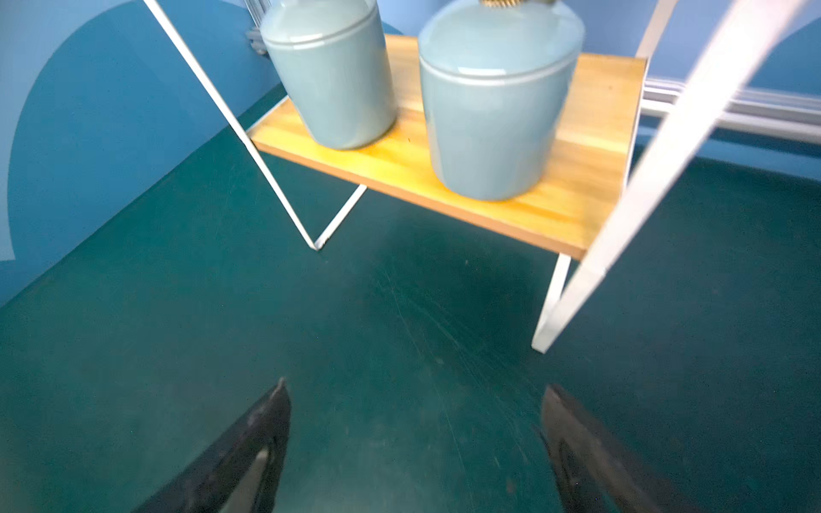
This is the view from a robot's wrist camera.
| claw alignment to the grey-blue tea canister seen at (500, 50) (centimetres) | right by 3.8, up by 10.2 |
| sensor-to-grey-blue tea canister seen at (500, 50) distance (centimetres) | 12.5 |
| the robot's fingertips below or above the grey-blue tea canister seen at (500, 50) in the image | below |
